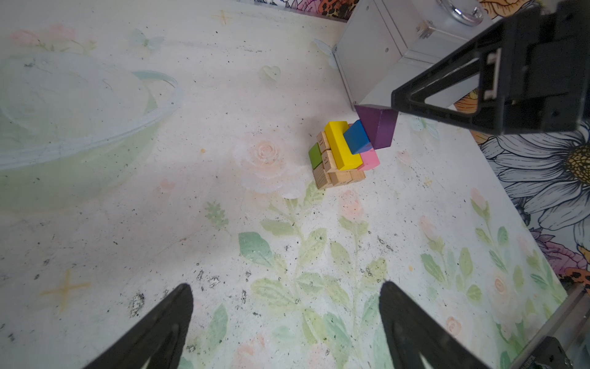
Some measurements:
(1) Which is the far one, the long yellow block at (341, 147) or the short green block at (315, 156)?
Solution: The short green block.
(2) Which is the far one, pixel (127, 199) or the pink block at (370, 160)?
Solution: The pink block at (370, 160).
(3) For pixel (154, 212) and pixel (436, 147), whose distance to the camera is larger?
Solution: Pixel (436, 147).
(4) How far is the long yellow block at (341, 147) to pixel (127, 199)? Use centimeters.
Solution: 25.2cm.
